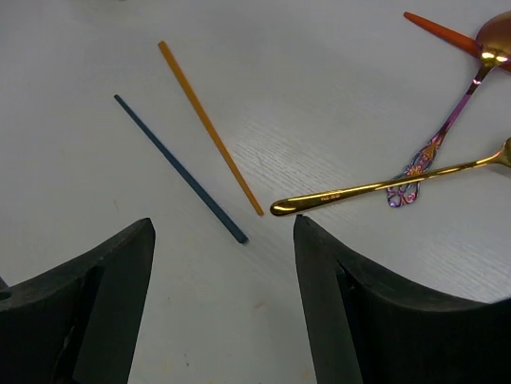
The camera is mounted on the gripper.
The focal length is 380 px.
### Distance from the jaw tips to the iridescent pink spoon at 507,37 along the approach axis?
0.147 m

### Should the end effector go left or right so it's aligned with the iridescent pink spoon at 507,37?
right

